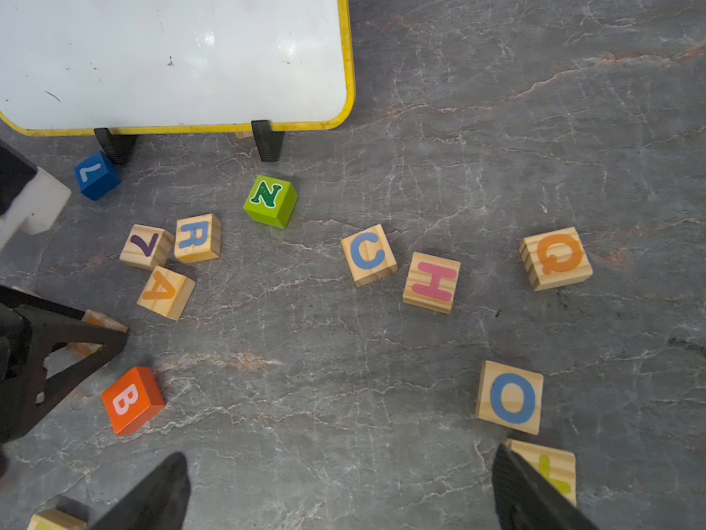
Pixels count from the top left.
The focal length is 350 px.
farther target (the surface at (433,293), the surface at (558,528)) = The surface at (433,293)
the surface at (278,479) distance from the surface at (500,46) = 0.34 m
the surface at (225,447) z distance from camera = 0.22 m
